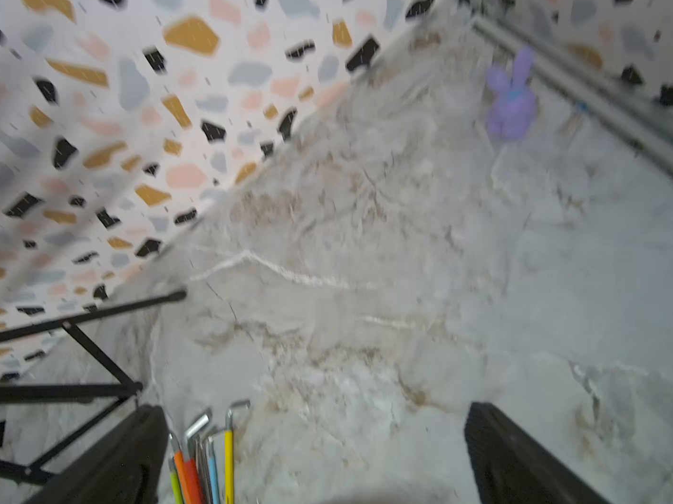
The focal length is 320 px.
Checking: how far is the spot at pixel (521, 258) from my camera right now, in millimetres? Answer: About 317 mm from the camera.
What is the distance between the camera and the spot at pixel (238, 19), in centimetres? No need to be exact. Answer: About 37 cm from the camera.
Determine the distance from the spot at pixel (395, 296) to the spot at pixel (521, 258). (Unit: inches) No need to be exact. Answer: Roughly 5 in in a straight line.
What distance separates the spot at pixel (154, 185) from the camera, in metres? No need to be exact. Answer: Roughly 0.48 m from the viewpoint.
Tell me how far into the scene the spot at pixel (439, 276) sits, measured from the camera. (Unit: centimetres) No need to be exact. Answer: Roughly 35 cm.
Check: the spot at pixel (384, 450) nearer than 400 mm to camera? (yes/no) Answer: yes
